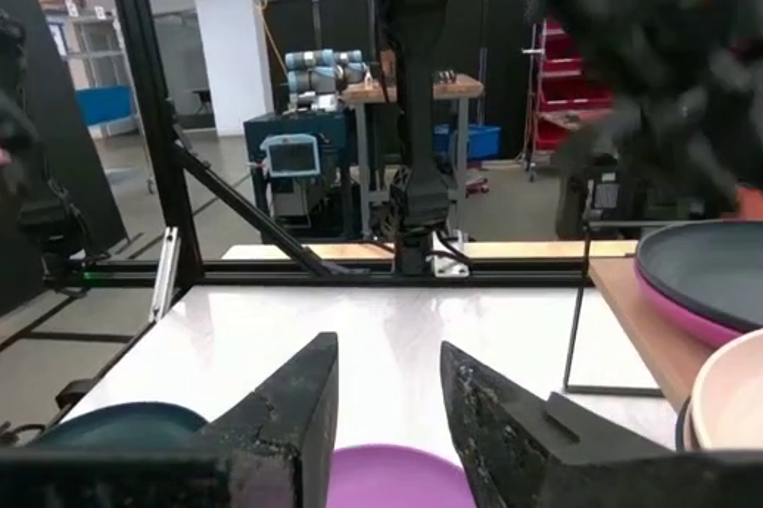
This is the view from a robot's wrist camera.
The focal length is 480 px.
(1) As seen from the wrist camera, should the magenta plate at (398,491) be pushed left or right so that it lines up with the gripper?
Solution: left
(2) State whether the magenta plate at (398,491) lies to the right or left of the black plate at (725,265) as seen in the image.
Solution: left
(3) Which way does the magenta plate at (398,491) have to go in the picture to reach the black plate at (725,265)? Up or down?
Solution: up
